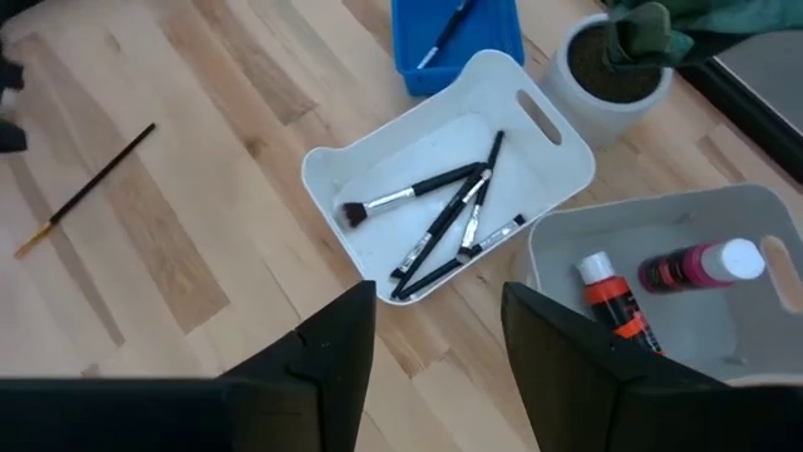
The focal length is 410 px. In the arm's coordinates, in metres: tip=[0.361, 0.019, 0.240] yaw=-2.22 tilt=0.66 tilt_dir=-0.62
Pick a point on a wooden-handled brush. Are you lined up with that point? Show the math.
Wooden-handled brush: pixel (84, 190)
Going straight down, the gripper lands at: (420, 335)
Offset right in the image ≈ -0.318 m
Offset up in the image ≈ 0.129 m
Image right, in the arm's axes = (cos(yaw), sin(yaw)) = (cos(-2.22), sin(-2.22)) = (-0.605, -0.797)
Image up, in the arm's axes = (-sin(yaw), cos(yaw)) = (0.797, -0.605)
Move = offset right × image right + offset up × image up = -0.318 × (-0.605, -0.797) + 0.129 × (0.797, -0.605) = (0.295, 0.175) m
Goal = tip + move = (0.361, 0.019) + (0.295, 0.175) = (0.656, 0.194) m
Distance to move = √(0.295² + 0.175²) = 0.343 m
Lined up (within 0.02 m)? 0.343 ≥ 0.02, so no
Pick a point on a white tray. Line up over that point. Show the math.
White tray: pixel (571, 156)
Going straight down, the gripper lands at: (420, 335)
Offset right in the image ≈ 0.121 m
Offset up in the image ≈ 0.137 m
Image right, in the arm's axes = (cos(yaw), sin(yaw)) = (cos(-2.22), sin(-2.22)) = (-0.605, -0.797)
Image up, in the arm's axes = (-sin(yaw), cos(yaw)) = (0.797, -0.605)
Move = offset right × image right + offset up × image up = 0.121 × (-0.605, -0.797) + 0.137 × (0.797, -0.605) = (0.036, -0.179) m
Goal = tip + move = (0.361, 0.019) + (0.036, -0.179) = (0.397, -0.160) m
Distance to move = √(0.036² + (-0.179)²) = 0.183 m
Lined up to begin with (within 0.02 m)? 0.183 ≥ 0.02, so no
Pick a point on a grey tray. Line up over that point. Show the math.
Grey tray: pixel (753, 207)
Going straight down, the gripper lands at: (420, 335)
Offset right in the image ≈ 0.258 m
Offset up in the image ≈ 0.094 m
Image right, in the arm's axes = (cos(yaw), sin(yaw)) = (cos(-2.22), sin(-2.22)) = (-0.605, -0.797)
Image up, in the arm's axes = (-sin(yaw), cos(yaw)) = (0.797, -0.605)
Move = offset right × image right + offset up × image up = 0.258 × (-0.605, -0.797) + 0.094 × (0.797, -0.605) = (-0.081, -0.262) m
Goal = tip + move = (0.361, 0.019) + (-0.081, -0.262) = (0.280, -0.243) m
Distance to move = √((-0.081)² + (-0.262)²) = 0.274 m
Lined up to begin with (within 0.02 m)? 0.274 ≥ 0.02, so no
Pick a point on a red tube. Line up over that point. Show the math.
Red tube: pixel (615, 308)
Going straight down, the gripper lands at: (420, 335)
Offset right in the image ≈ 0.155 m
Offset up in the image ≈ 0.020 m
Image right, in the arm's axes = (cos(yaw), sin(yaw)) = (cos(-2.22), sin(-2.22)) = (-0.605, -0.797)
Image up, in the arm's axes = (-sin(yaw), cos(yaw)) = (0.797, -0.605)
Move = offset right × image right + offset up × image up = 0.155 × (-0.605, -0.797) + 0.020 × (0.797, -0.605) = (-0.078, -0.136) m
Goal = tip + move = (0.361, 0.019) + (-0.078, -0.136) = (0.283, -0.117) m
Distance to move = √((-0.078)² + (-0.136)²) = 0.157 m
Lined up to begin with (within 0.02 m)? 0.157 ≥ 0.02, so no
